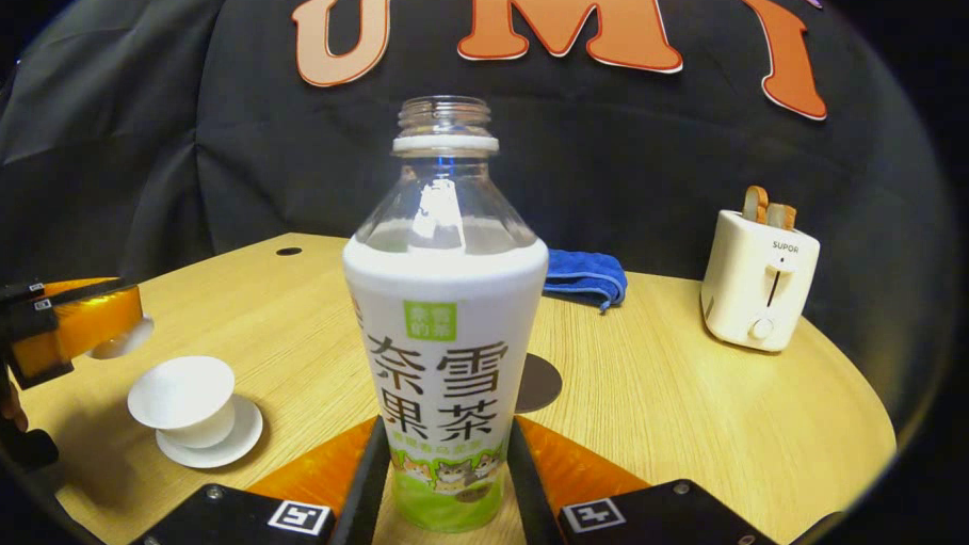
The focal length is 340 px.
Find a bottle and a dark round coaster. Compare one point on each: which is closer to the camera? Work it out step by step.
Bottle: at (447, 258), depth ≈ 7.6 cm
Dark round coaster: at (542, 381), depth ≈ 28.5 cm
Depths: 7.6 < 28.5
Answer: bottle
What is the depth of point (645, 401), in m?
0.241
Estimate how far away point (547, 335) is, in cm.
36.3
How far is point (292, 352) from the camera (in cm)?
33.1
